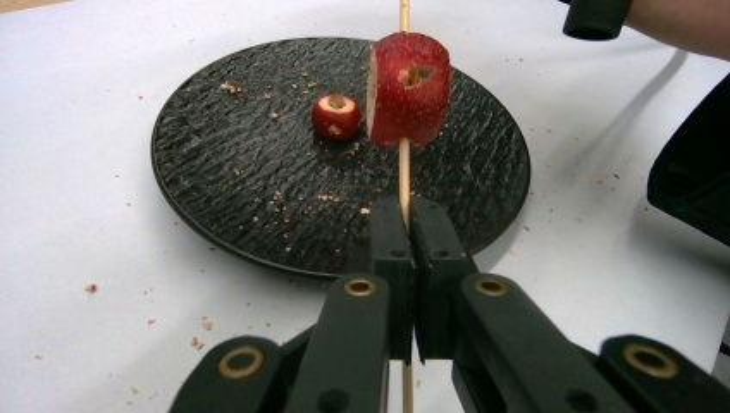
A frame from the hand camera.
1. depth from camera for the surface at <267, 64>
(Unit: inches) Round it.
10 in
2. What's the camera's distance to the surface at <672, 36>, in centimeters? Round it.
17 cm
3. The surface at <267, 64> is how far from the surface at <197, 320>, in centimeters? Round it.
18 cm
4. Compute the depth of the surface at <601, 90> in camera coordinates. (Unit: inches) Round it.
13 in
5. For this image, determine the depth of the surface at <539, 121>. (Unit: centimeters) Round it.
28 cm
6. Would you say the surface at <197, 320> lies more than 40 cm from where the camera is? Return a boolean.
False
